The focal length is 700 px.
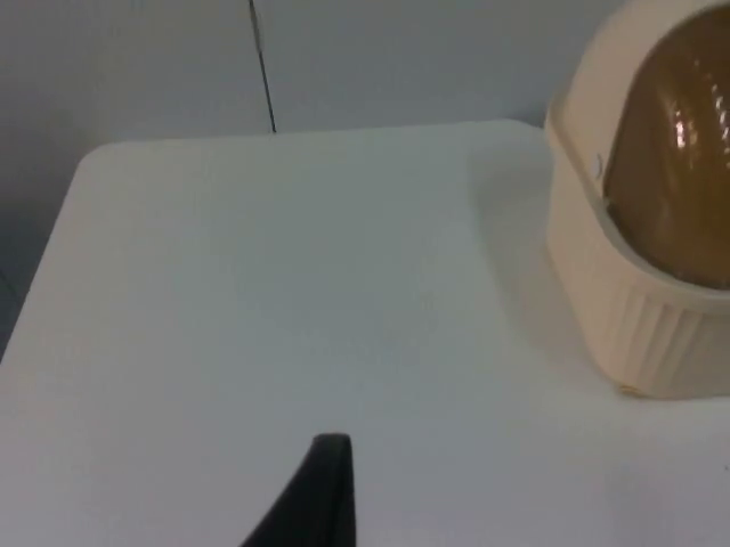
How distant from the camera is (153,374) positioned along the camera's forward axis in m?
0.562

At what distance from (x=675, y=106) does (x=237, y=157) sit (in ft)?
1.545

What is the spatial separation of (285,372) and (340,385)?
47 millimetres

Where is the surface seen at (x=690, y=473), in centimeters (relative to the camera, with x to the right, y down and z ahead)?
(22.0, 12.9, 48.5)

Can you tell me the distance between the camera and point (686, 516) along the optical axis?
1.519ft

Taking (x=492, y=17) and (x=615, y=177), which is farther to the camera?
(x=492, y=17)

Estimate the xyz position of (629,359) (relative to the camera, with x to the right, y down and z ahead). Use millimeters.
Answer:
(188, 53, 509)

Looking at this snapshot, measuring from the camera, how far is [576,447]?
0.502m

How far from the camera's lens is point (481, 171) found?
0.733 meters

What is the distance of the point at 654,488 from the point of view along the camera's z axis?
0.478 meters

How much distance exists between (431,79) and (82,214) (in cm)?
38.9

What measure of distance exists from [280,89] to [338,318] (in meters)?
0.297

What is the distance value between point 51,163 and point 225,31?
27.4 cm

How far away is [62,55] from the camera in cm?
71.7

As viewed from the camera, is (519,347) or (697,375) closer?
(697,375)

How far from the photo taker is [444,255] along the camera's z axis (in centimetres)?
64.5

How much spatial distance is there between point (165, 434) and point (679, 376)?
37.4 cm

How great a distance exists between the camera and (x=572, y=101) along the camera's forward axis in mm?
545

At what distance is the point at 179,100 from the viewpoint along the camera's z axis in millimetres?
763

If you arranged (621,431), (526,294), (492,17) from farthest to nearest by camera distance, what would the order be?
(492,17) > (526,294) > (621,431)

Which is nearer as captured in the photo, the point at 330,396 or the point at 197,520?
the point at 197,520

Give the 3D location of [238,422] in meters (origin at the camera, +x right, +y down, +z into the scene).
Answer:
(-0.098, 0.102, 0.527)

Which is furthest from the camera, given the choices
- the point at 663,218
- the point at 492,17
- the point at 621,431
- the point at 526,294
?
the point at 492,17
